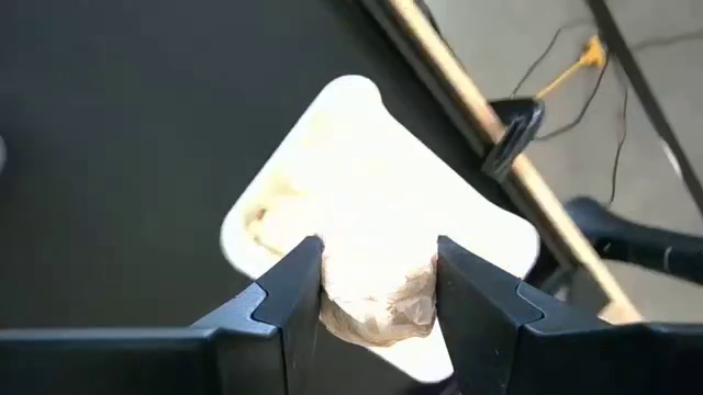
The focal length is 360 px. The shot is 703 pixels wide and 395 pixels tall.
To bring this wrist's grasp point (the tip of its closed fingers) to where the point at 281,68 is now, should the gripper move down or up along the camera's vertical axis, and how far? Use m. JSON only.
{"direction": "up", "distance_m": 0.122}

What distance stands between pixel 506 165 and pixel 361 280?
0.263 metres

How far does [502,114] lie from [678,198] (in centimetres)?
174.0

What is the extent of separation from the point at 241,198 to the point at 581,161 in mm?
1483

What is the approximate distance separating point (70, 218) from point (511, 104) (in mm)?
380

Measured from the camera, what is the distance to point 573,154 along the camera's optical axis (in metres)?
1.370

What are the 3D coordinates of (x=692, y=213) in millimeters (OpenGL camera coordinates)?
(1499, -70, -1548)

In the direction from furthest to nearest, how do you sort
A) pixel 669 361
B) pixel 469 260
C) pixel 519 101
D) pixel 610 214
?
1. pixel 610 214
2. pixel 519 101
3. pixel 469 260
4. pixel 669 361

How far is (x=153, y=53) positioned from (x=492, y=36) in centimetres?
123.2

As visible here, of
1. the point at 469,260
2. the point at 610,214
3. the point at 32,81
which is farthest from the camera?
the point at 610,214

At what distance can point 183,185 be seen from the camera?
282mm

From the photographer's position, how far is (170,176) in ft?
0.914

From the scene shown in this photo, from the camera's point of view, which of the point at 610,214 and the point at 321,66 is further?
the point at 610,214

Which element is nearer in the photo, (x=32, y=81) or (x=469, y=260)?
(x=469, y=260)

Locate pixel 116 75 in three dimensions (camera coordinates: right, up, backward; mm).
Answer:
(-172, 90, -260)

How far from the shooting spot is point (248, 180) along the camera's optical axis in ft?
0.960

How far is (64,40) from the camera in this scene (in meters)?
0.250

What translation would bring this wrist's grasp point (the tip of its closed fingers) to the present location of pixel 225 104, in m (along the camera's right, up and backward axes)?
(-0.109, 0.092, -0.172)

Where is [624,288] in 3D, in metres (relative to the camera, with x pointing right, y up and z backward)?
(1.151, -0.381, -1.483)

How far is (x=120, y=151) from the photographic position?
0.268m

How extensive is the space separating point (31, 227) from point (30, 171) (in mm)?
41

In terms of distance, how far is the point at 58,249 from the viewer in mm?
266

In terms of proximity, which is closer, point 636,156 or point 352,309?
point 352,309

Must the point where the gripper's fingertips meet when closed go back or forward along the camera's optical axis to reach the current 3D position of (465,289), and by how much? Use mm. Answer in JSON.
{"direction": "back", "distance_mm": 28}

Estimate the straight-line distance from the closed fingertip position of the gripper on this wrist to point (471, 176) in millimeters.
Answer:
252

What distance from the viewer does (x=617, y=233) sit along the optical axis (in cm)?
121.0

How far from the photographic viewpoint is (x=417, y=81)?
31.1 cm
